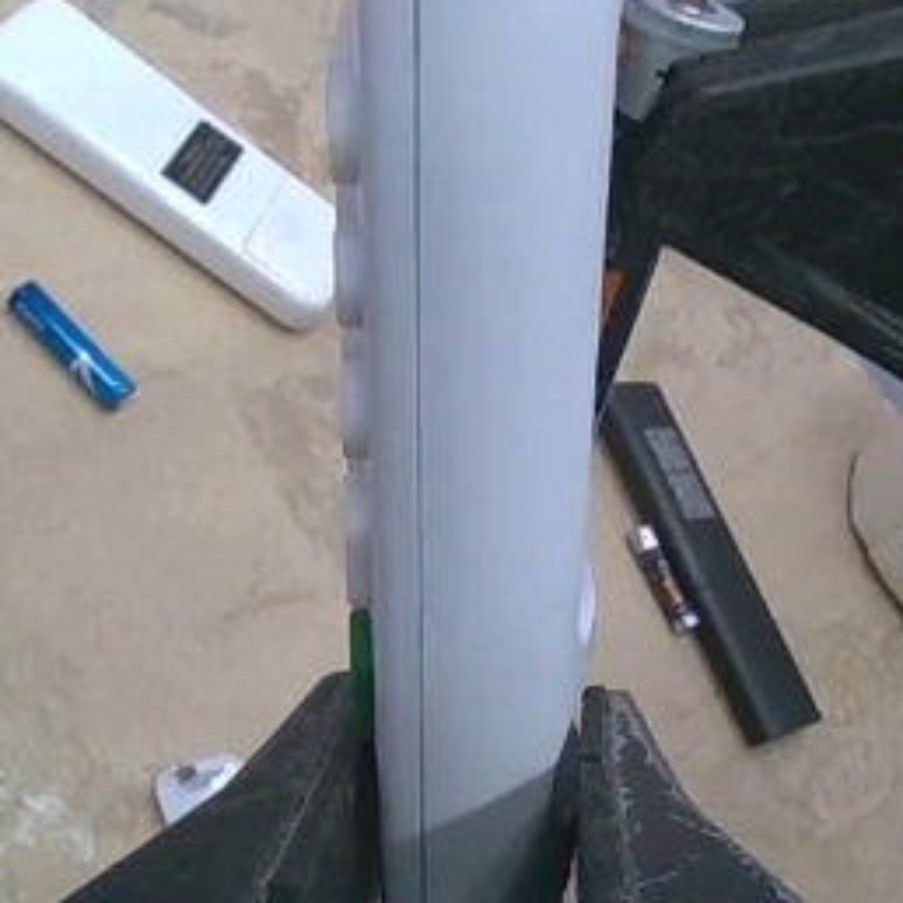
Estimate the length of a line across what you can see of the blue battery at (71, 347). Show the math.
Physical size ≈ 4.4 cm
Endpoints: (14, 290), (125, 401)
Apparent size = √((125 - 14)² + (401 - 290)²) = 157 px
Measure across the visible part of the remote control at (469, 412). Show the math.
Physical size ≈ 1.8 cm
Endpoints: (353, 405), (591, 420)
Apparent size = √((591 - 353)² + (420 - 405)²) = 238 px
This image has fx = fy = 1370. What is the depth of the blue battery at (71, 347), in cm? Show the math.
Depth = focal length · physical size / apparent size = 1370 · 4.4 / 157 = 38.4 cm
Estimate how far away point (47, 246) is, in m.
0.411
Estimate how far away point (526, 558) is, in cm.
10.6
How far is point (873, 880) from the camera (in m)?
0.511
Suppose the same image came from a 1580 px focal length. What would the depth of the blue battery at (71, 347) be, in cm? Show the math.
Depth = focal length · physical size / apparent size = 1580 · 4.4 / 157 = 44.3 cm
